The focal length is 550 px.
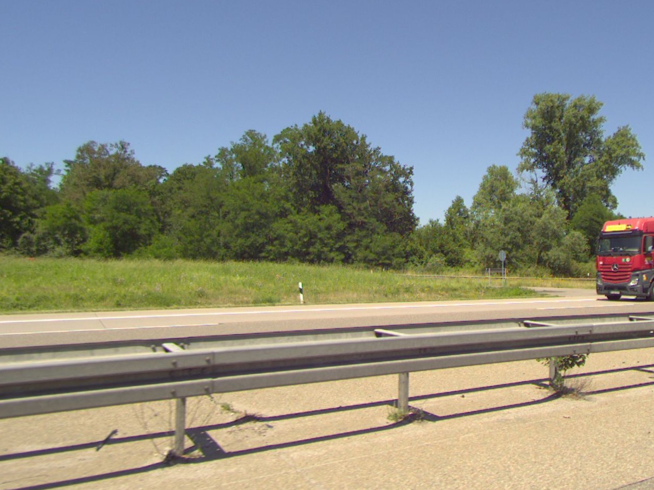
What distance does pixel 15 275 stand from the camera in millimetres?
26254

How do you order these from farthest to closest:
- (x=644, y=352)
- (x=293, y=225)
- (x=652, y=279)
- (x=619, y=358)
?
(x=293, y=225)
(x=652, y=279)
(x=644, y=352)
(x=619, y=358)

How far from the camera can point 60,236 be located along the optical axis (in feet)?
271

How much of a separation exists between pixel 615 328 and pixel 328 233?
2764 inches

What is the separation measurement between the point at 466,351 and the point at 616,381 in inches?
98.6

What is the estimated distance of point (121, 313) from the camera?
1694 cm

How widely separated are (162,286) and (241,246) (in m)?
51.5

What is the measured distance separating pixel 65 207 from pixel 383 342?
277 ft

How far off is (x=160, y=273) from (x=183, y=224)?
5114 centimetres

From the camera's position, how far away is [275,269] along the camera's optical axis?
33.3 meters

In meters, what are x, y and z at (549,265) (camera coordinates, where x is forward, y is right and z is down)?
(70.44, 29.61, 2.58)

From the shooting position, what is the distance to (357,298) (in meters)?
24.6

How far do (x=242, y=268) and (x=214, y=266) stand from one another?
95.3 inches

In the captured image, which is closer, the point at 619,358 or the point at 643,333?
the point at 643,333

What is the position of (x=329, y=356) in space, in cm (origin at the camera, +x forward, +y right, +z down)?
(433, 3, 85)

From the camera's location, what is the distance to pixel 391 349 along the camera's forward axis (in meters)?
4.59

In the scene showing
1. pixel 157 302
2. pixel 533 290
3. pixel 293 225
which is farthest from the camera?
pixel 293 225

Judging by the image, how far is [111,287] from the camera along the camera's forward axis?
2542 centimetres

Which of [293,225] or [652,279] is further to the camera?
[293,225]

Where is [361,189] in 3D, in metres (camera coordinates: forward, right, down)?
(79.18, 5.09, -7.77)

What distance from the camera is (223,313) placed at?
653 inches

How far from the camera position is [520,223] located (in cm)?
7244
